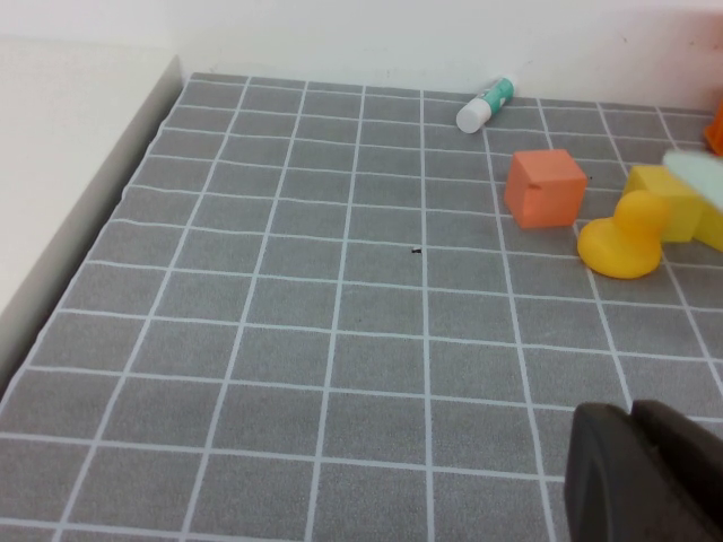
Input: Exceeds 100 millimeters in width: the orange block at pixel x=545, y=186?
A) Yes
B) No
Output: B) No
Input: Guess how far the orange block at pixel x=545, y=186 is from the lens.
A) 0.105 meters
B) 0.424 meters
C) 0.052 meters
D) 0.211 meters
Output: B) 0.424 meters
